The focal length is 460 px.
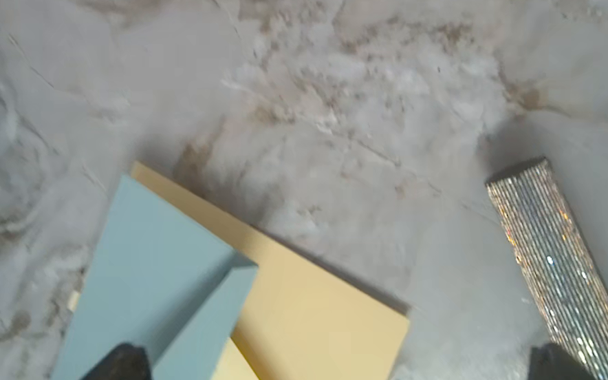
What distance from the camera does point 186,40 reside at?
1.085 feet

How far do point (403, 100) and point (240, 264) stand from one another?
14.2 centimetres

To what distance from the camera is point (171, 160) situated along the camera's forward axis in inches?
13.61

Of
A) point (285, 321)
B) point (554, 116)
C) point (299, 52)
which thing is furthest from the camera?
point (285, 321)

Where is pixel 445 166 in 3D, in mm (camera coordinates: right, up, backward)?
(92, 16, -295)

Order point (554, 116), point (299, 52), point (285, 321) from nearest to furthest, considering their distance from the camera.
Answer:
point (554, 116) < point (299, 52) < point (285, 321)

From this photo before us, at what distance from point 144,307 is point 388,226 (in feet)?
0.559

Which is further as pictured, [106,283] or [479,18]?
[106,283]

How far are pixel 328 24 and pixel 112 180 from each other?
0.193 metres

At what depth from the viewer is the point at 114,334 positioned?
1.144ft

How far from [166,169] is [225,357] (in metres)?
0.126

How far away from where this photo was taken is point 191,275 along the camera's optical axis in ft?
1.046

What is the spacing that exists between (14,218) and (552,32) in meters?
0.410

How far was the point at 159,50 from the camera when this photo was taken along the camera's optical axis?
33.7 cm

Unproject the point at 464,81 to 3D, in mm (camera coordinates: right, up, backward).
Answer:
(104, 65, -284)

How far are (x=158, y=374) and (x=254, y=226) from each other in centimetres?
9.9

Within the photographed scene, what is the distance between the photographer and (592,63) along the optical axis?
10.28 inches

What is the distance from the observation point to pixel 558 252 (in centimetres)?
25.0

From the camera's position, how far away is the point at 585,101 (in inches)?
10.45

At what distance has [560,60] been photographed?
0.266 metres

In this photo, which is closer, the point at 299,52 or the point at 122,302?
the point at 299,52

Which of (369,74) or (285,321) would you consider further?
(285,321)

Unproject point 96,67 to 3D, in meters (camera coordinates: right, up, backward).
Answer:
(-0.155, 0.088, -0.352)
